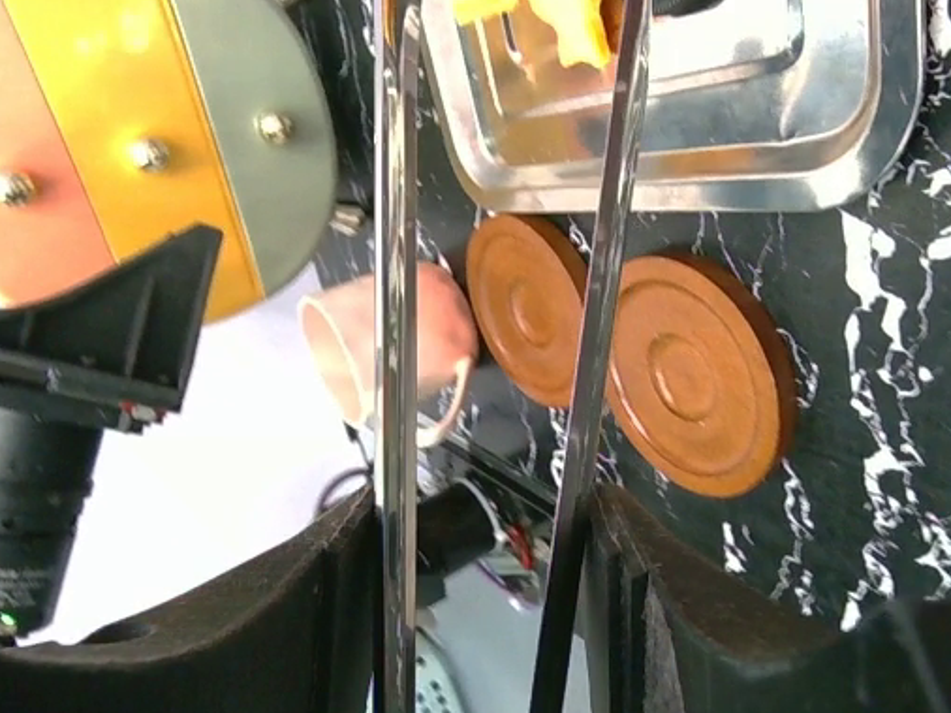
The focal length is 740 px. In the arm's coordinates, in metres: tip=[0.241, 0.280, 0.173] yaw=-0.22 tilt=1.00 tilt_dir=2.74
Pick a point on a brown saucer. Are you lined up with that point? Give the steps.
Brown saucer: pixel (701, 377)
Spot straight below the gripper: (935, 279)
Offset right in the picture ≈ -0.070 m
Offset up in the picture ≈ -0.081 m
Picture right, in the arm's axes = (cos(yaw), sin(yaw)) = (cos(-0.22), sin(-0.22)) = (0.976, -0.218)
Picture up, in the arm's axes = (-sin(yaw), cos(yaw)) = (0.218, 0.976)
Move = offset right × picture right + offset up × picture up = -0.070 × (0.976, -0.218) + (-0.081) × (0.218, 0.976) = (-0.086, -0.064) m
New position = tip + move = (0.241, 0.280) + (-0.086, -0.064) = (0.155, 0.216) m
Distance to move = √((-0.086)² + (-0.064)²) = 0.107 m
Lined up (within 0.02 m)? 0.107 ≥ 0.02, so no
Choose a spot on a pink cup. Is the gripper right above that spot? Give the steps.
Pink cup: pixel (339, 320)
Spot straight below the gripper: (935, 279)
Offset right in the picture ≈ -0.268 m
Offset up in the picture ≈ -0.136 m
Picture right, in the arm's axes = (cos(yaw), sin(yaw)) = (cos(-0.22), sin(-0.22)) = (0.976, -0.218)
Picture up, in the arm's axes = (-sin(yaw), cos(yaw)) = (0.218, 0.976)
Move = offset right × picture right + offset up × picture up = -0.268 × (0.976, -0.218) + (-0.136) × (0.218, 0.976) = (-0.291, -0.074) m
New position = tip + move = (0.241, 0.280) + (-0.291, -0.074) = (-0.050, 0.206) m
Distance to move = √((-0.291)² + (-0.074)²) = 0.300 m
Lined up (within 0.02 m)? 0.300 ≥ 0.02, so no
